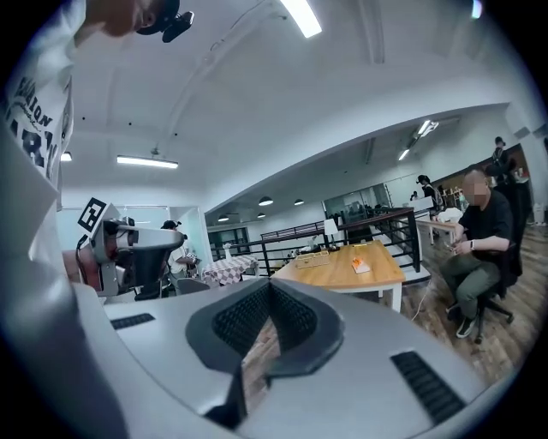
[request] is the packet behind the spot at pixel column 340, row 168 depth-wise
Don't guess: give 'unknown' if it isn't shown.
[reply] No
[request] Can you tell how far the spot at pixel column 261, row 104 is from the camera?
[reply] 2.31 metres
